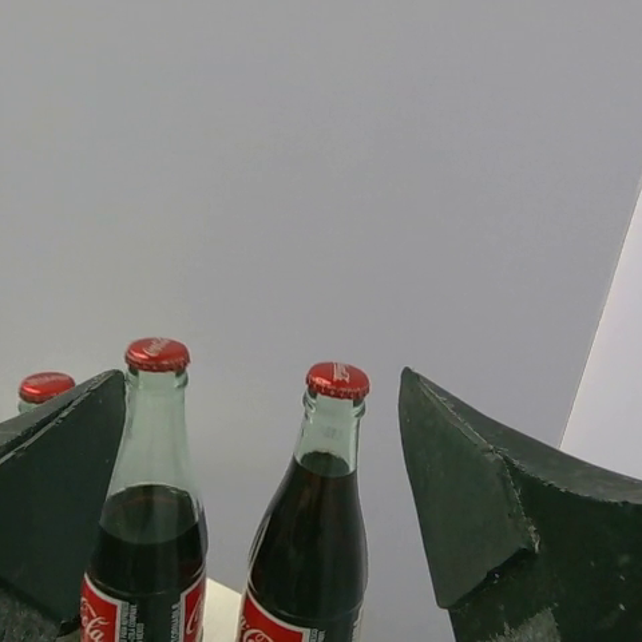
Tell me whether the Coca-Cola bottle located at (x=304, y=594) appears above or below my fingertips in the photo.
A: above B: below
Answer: B
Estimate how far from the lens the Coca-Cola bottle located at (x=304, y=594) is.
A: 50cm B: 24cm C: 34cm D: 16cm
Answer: B
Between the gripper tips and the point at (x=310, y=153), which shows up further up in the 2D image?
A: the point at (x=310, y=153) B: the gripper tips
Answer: A
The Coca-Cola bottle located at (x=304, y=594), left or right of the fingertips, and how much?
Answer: 2cm right
